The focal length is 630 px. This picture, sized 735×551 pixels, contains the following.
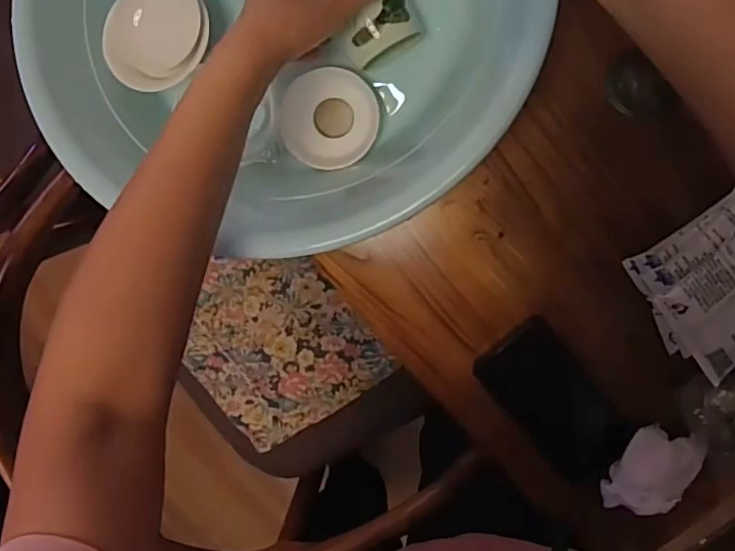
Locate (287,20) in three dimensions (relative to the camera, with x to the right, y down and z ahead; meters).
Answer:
(-0.048, -0.153, 0.355)

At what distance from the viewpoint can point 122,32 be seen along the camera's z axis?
45.8cm

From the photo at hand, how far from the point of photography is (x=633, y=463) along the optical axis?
0.54 metres

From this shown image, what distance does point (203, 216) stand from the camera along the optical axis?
343 millimetres

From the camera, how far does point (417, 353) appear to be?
0.57 metres

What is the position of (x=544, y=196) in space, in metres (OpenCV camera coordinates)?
(0.150, -0.066, 0.518)

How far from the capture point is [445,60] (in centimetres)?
47.8

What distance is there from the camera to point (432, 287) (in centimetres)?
55.3

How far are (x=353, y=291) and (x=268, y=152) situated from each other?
0.15 metres

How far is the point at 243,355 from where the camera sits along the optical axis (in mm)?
913

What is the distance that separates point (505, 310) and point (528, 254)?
2.15 inches

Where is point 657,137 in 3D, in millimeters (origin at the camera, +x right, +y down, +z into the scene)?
(242, -113, 477)

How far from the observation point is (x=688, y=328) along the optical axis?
45.0 centimetres

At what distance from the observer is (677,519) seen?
21.06 inches
